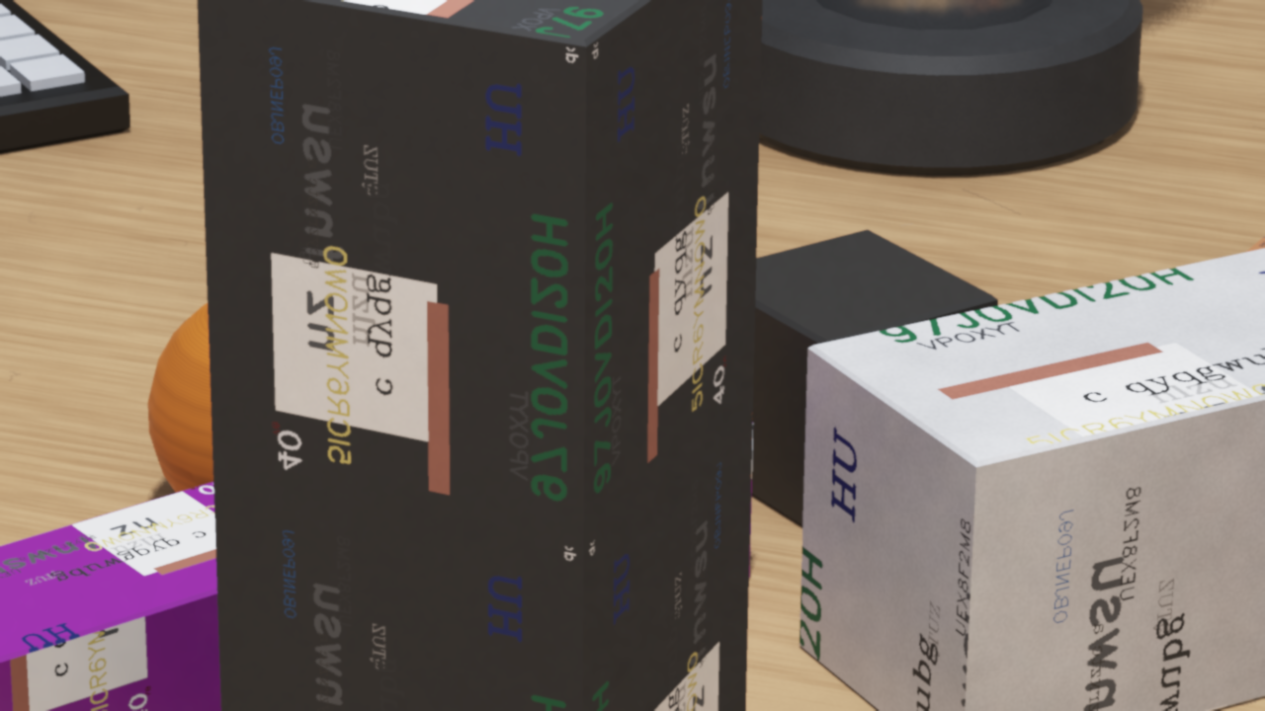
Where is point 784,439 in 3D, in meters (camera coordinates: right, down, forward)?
(0.035, 0.019, 0.965)

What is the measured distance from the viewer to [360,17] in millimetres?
703

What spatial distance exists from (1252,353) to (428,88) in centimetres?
24.8

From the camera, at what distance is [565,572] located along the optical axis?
72.7cm

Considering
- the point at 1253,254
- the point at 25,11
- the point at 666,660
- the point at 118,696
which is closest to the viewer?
the point at 666,660

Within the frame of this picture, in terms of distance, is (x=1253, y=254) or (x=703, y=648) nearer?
(x=703, y=648)

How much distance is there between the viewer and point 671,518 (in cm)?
75.9

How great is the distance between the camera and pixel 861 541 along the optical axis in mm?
881

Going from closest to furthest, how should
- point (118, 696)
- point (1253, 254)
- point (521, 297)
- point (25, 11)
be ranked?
point (521, 297), point (118, 696), point (1253, 254), point (25, 11)

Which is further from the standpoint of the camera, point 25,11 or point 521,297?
point 25,11

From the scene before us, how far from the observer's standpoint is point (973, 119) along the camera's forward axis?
1159 mm

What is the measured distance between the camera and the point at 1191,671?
882 mm

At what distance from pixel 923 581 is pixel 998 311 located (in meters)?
0.072

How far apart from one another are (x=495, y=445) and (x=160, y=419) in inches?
9.14

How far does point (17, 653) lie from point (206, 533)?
6.1cm

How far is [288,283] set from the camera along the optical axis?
0.729m

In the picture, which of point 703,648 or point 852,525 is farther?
point 852,525

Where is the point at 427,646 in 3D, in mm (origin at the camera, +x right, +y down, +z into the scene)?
(-36, 51, 745)

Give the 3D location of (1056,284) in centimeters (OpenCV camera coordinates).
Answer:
(11.0, -1.8, 110.0)

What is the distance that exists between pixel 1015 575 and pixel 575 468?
0.158m

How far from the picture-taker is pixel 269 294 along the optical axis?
2.400 feet

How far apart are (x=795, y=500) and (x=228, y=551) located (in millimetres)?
237

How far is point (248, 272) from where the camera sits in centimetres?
73.2
